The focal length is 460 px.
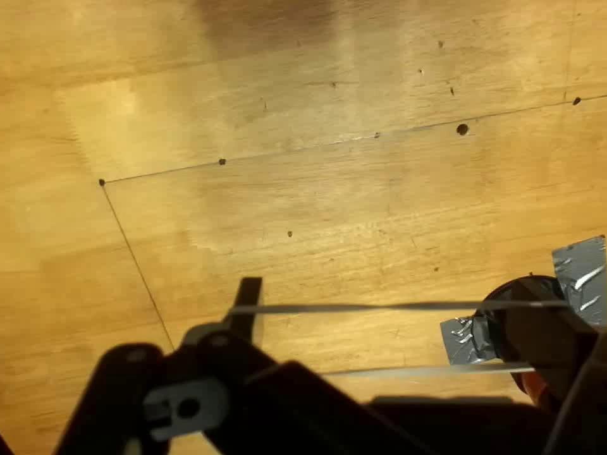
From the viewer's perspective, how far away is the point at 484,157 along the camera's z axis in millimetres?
389

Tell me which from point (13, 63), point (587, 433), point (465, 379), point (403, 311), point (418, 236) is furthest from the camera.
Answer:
point (465, 379)

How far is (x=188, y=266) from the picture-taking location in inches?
16.81

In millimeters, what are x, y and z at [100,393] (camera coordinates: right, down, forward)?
(-41, 34, 94)

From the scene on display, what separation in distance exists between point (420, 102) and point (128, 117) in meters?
0.23

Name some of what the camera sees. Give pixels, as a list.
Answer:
- bottle (535, 387)
- pale rubber band (361, 307)

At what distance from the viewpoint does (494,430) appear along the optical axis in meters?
0.09

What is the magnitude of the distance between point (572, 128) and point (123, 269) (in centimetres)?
40.6

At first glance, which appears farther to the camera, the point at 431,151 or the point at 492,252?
the point at 492,252

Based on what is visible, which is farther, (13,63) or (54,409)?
(54,409)

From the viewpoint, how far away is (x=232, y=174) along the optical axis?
386mm

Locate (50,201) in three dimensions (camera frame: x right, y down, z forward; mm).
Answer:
(-214, -22, 392)

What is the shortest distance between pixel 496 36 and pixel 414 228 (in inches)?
6.51

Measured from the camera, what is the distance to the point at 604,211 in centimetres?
41.9

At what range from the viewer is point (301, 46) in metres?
0.34

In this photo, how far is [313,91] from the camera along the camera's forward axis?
1.172ft

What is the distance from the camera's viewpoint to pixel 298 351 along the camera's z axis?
478 millimetres

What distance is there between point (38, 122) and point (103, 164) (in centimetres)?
5.5
